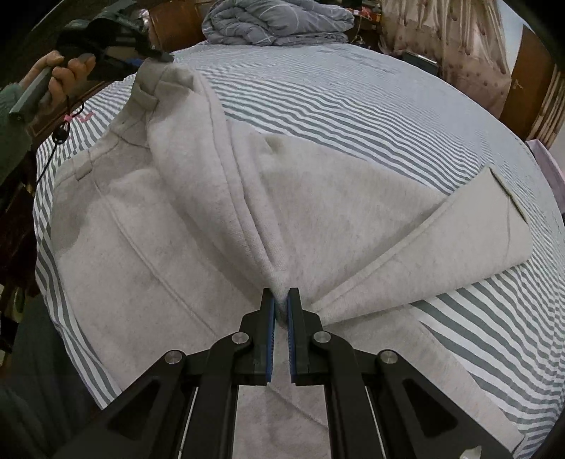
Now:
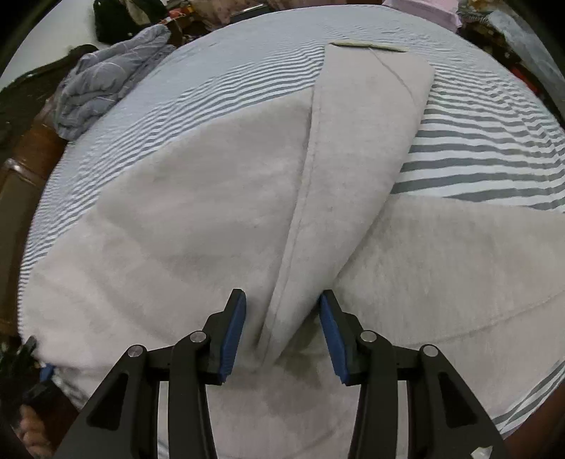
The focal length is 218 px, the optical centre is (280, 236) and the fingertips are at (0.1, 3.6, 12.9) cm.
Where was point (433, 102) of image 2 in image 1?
[510, 277]
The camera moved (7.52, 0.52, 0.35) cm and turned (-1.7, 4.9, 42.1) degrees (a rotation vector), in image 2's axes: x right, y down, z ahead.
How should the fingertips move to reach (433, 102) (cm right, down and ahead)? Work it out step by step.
Same point in image 1: (510, 277)
Lens distortion: too large to triangulate
Estimated depth: about 17.0 cm
Right of the camera: about 18.0 cm
Down from the camera: about -15.8 cm
From the fingertips = (right, down, depth) - fingertips = (18.0, -15.8, 17.0) - (0.1, 3.6, 12.9) = (17.9, -19.4, 4.1) cm
Between the fingers? no
